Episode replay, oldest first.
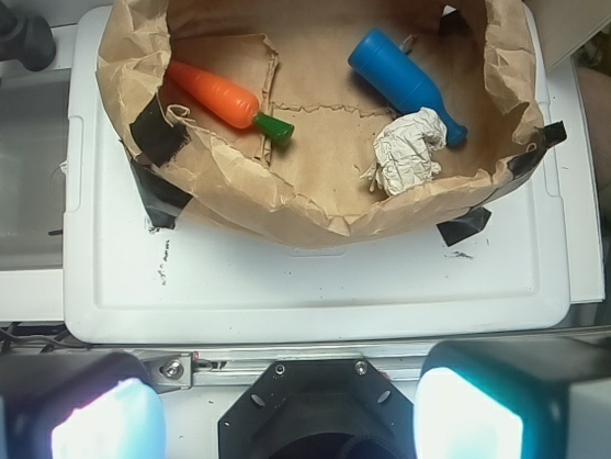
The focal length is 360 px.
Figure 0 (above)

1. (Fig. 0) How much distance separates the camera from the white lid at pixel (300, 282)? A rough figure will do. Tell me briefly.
Close to 288 mm.
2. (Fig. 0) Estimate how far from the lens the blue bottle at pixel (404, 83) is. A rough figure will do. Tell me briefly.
Roughly 277 mm from the viewpoint.
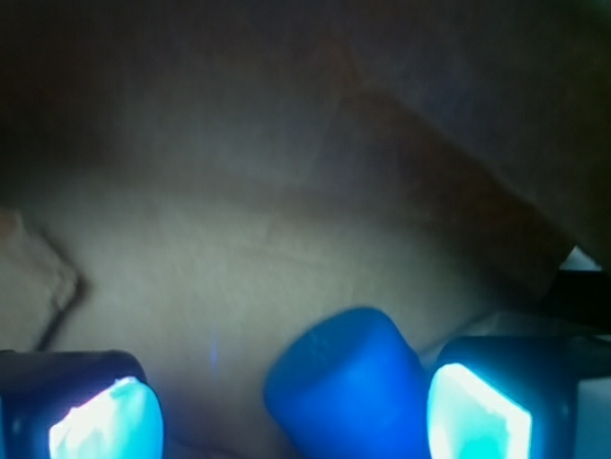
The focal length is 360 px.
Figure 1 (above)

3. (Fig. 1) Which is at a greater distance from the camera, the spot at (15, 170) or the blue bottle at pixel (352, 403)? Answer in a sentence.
That's the spot at (15, 170).
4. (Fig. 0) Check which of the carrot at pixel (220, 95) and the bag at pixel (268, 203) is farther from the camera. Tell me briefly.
The carrot, by depth.
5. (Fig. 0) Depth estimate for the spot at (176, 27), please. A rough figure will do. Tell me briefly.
289 mm, roughly.
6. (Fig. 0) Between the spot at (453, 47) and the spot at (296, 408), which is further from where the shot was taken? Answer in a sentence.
It's the spot at (453, 47).
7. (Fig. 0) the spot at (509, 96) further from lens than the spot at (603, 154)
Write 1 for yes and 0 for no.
0
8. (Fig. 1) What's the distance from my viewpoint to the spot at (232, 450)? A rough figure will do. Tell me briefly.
Maybe 97 mm.
